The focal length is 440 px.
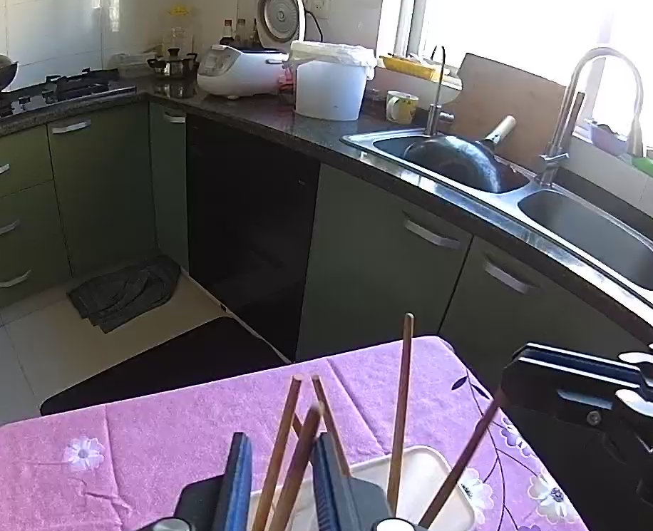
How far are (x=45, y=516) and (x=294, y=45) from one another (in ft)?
4.04

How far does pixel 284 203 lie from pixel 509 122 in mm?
667

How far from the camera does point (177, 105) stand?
134.7 cm

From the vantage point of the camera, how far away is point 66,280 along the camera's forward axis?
1.56 meters

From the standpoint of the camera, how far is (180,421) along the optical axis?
0.41 metres

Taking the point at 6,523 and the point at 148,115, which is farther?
the point at 148,115

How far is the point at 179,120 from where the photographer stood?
137.4 centimetres

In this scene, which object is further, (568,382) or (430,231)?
(430,231)

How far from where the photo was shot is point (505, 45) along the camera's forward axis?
124.2cm

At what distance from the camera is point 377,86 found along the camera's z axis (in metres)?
1.40

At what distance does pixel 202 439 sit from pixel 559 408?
0.35 meters

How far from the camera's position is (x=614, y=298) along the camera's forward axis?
611 millimetres

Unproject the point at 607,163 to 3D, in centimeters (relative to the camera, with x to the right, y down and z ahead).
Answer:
(77.5, -31.3, 101.5)

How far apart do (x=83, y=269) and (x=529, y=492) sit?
1.73 m

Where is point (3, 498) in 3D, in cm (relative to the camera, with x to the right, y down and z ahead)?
(-30.1, 20.7, 28.3)

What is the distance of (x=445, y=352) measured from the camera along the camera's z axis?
1.836ft

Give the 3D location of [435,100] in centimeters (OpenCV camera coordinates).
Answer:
(32.4, -49.1, 120.1)

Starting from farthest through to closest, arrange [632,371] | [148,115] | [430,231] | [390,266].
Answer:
1. [148,115]
2. [390,266]
3. [430,231]
4. [632,371]

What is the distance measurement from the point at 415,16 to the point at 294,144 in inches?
33.30

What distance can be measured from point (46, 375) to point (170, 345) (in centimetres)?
46.7

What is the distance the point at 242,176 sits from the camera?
1.25m

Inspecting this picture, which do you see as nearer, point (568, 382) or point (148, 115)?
point (568, 382)

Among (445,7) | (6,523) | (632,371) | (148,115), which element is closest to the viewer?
(632,371)
